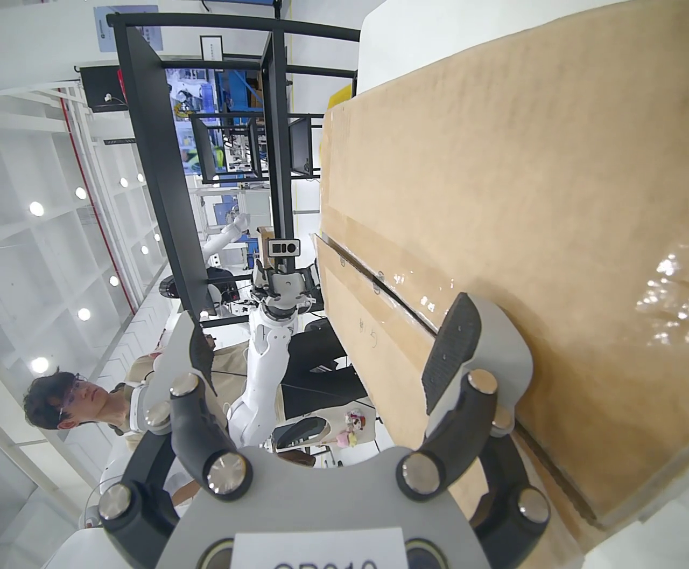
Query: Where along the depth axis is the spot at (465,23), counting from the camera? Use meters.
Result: Approx. 0.260 m.
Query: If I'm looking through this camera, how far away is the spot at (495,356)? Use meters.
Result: Approx. 0.070 m.
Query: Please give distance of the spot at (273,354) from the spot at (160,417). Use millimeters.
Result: Approx. 508 mm.
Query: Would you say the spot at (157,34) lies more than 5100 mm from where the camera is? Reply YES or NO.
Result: NO.
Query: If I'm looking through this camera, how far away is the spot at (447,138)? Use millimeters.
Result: Approx. 97 mm.
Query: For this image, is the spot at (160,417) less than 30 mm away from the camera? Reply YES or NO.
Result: NO.
